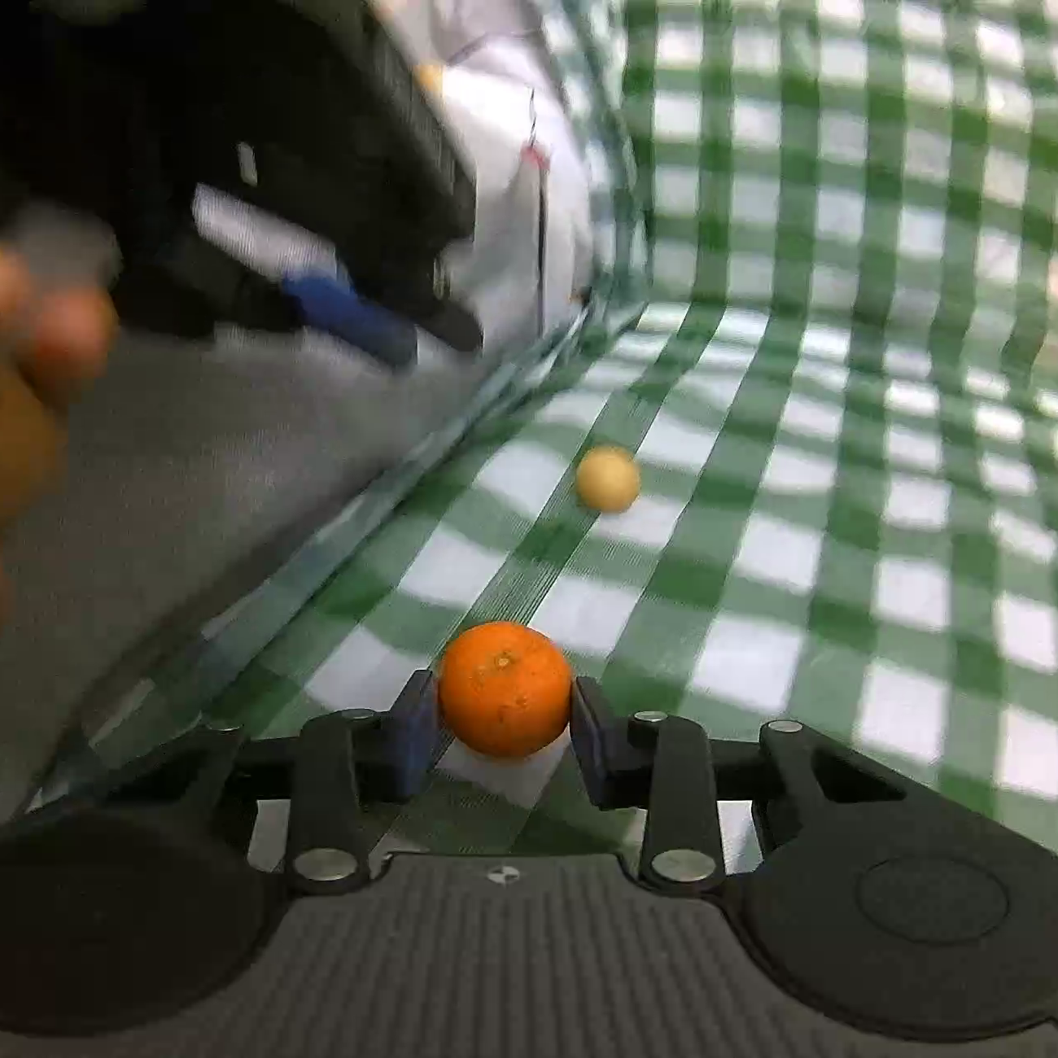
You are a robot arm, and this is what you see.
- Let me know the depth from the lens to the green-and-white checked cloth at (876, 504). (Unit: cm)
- Estimated at 24.5 centimetres.
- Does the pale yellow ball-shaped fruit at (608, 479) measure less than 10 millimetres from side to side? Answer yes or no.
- no
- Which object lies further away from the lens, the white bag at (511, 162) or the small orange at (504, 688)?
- That would be the white bag.
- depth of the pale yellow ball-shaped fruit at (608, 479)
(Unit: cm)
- Maybe 25.3 centimetres.
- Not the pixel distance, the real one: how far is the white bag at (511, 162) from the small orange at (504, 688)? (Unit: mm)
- roughly 290 millimetres
